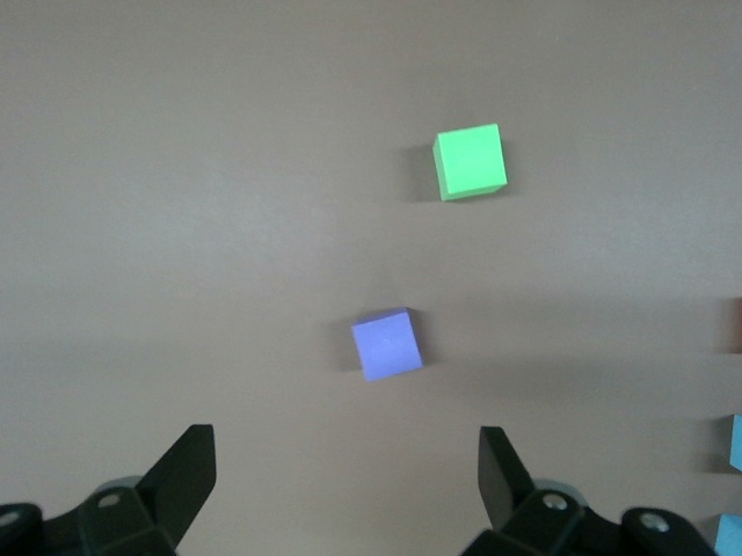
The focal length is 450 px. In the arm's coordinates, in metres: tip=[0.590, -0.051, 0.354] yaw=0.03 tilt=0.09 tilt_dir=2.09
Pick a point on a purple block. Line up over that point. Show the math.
Purple block: pixel (385, 336)
Going straight down, the gripper lands at: (377, 339)
Error right in the picture: about 0.008 m
Error up in the picture: about 0.003 m
Picture right, in the arm's axes = (cos(yaw), sin(yaw)) = (cos(0.03), sin(0.03)) = (1.000, 0.030)
Picture up, in the arm's axes = (-sin(yaw), cos(yaw)) = (-0.030, 1.000)
Move = error right * picture right + error up * picture up = 0.008 * (1.000, 0.030) + 0.003 * (-0.030, 1.000) = (0.008, 0.003) m
Goal = tip + move = (0.590, -0.051) + (0.008, 0.003) = (0.598, -0.048) m
Length of the move = sqrt(0.008^2 + 0.003^2) = 0.009 m
Lined up already (within 0.02 m)? 0.009 < 0.02, so yes
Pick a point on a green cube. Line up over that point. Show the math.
Green cube: pixel (470, 165)
Going straight down, the gripper lands at: (377, 339)
Error right in the picture: about 0.097 m
Error up in the picture: about 0.174 m
Picture right, in the arm's axes = (cos(yaw), sin(yaw)) = (cos(0.03), sin(0.03)) = (1.000, 0.030)
Picture up, in the arm's axes = (-sin(yaw), cos(yaw)) = (-0.030, 1.000)
Move = error right * picture right + error up * picture up = 0.097 * (1.000, 0.030) + 0.174 * (-0.030, 1.000) = (0.092, 0.177) m
Goal = tip + move = (0.590, -0.051) + (0.092, 0.177) = (0.682, 0.126) m
Length of the move = sqrt(0.092^2 + 0.177^2) = 0.199 m
Lined up already (within 0.02 m)? 0.199 >= 0.02, so no
